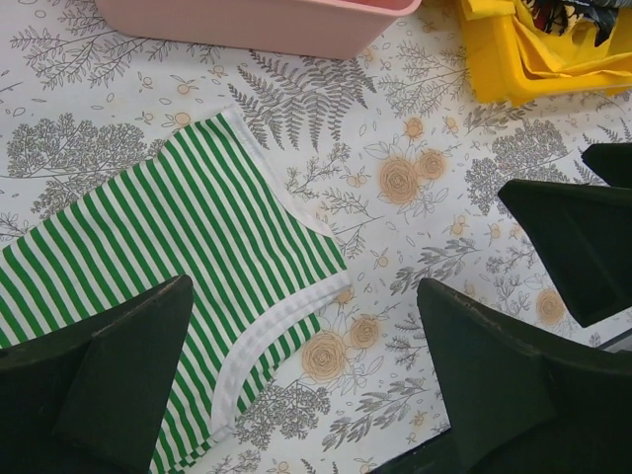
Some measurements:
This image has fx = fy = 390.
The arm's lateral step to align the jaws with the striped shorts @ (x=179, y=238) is 9.4 cm to the left.
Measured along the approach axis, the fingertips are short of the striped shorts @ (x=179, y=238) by 10.1 cm.
